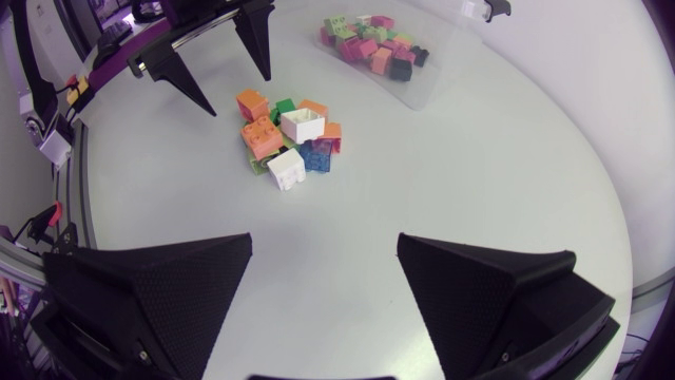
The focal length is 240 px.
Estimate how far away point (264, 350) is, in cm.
17.2
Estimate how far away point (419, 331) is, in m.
0.181
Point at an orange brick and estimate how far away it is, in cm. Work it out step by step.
Location: (261, 133)
Endpoints: (248, 145), (277, 128)
Span in pixels = √((277 − 248)² + (145 − 128)²) = 34 px
Real span ≈ 3.2 cm
Distance = focal length × real span / span in pixels = 240 × 3.2 / 34 = 22.6 cm
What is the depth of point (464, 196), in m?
0.249
